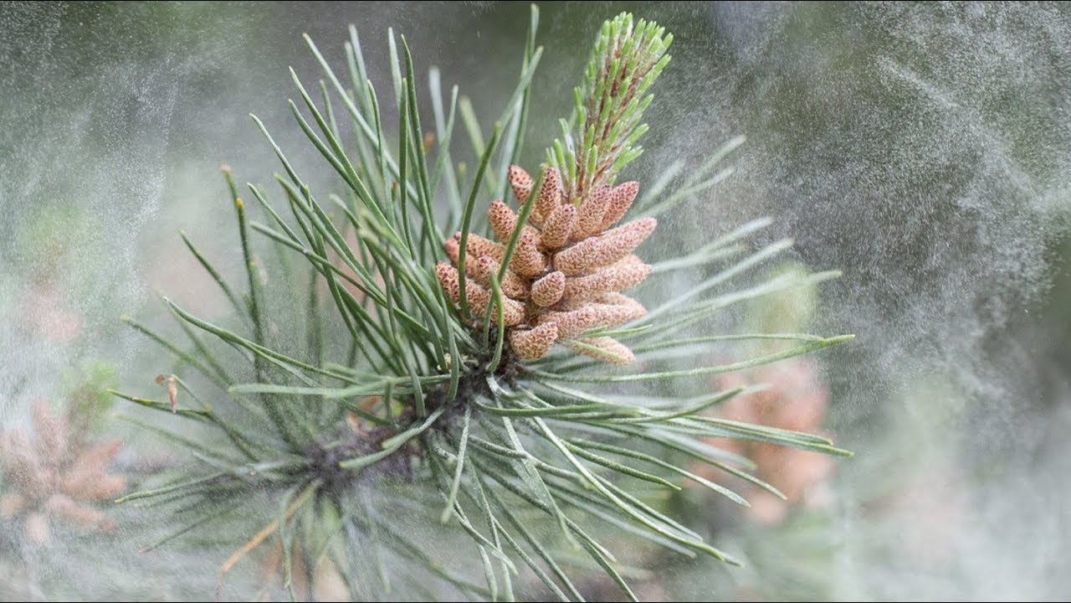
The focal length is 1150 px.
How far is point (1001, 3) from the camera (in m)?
0.212
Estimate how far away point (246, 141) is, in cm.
20.4
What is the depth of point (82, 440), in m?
0.197
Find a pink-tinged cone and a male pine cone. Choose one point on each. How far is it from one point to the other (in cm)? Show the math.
Pink-tinged cone: at (604, 248), depth ≈ 17.9 cm
Male pine cone: at (555, 268), depth ≈ 18.2 cm
Gap in the image plane ≈ 0.8 cm
Depth gap = 18.2 − 17.9 = 0.3 cm
Straight-line distance = √(gap in the image plane² + depth gap²) = √(0.8² + 0.3²) = 0.9 cm
